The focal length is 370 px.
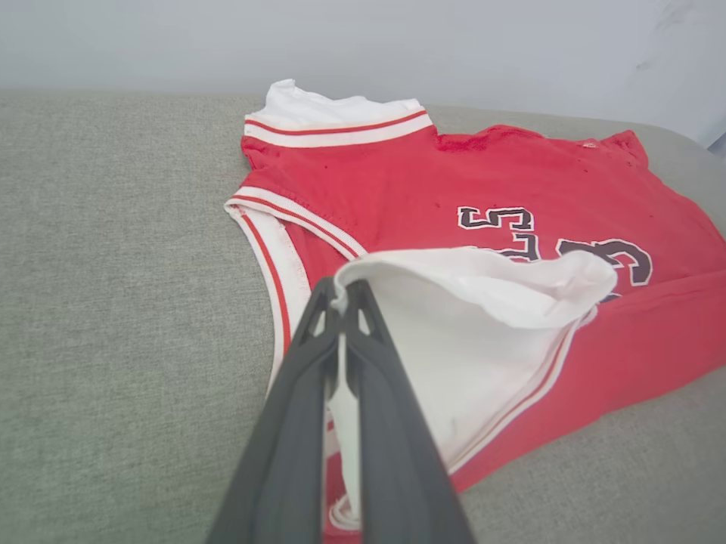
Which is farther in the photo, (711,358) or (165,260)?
(711,358)

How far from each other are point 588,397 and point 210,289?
222 mm

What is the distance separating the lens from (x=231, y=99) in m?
0.315

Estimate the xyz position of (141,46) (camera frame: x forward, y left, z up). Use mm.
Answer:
(427, 268, 274)

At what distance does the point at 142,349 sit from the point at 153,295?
0.097 feet

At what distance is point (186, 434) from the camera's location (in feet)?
0.526

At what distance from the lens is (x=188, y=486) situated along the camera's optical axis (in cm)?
15.0

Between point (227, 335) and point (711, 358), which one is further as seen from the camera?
point (711, 358)

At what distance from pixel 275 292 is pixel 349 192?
0.325ft

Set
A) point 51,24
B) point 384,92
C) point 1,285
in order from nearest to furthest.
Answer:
1. point 1,285
2. point 51,24
3. point 384,92

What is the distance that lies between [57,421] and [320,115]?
26.7 centimetres

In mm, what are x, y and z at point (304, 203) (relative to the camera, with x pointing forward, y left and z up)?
(243, 39, 45)

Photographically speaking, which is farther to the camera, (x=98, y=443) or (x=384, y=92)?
(x=384, y=92)

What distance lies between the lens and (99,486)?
0.468ft

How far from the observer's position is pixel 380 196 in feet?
0.889

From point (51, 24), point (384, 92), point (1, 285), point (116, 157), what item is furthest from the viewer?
point (384, 92)

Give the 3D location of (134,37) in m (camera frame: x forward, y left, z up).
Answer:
(0.417, 0.271, 0.280)

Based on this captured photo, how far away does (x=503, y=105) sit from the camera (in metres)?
0.655

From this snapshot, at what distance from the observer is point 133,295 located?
0.617ft

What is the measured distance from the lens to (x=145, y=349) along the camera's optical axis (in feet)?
0.573

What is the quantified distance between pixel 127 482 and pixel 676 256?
41.0cm

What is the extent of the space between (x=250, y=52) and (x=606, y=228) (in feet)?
1.507

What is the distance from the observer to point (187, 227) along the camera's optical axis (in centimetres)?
22.0
